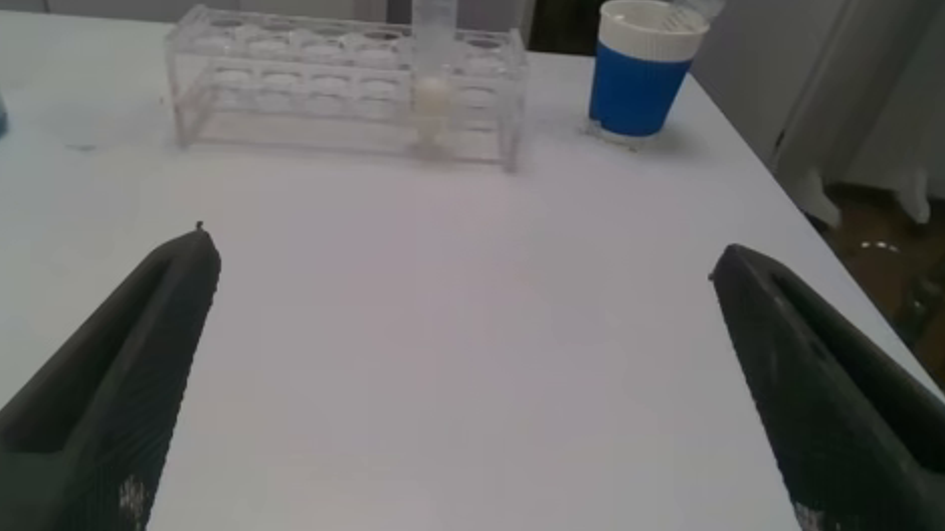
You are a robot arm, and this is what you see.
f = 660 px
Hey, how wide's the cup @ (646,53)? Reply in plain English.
The cup @ (646,53) has a width of 63 mm.

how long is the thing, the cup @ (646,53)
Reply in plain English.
In the real world, the longest dimension of the cup @ (646,53) is about 108 mm.

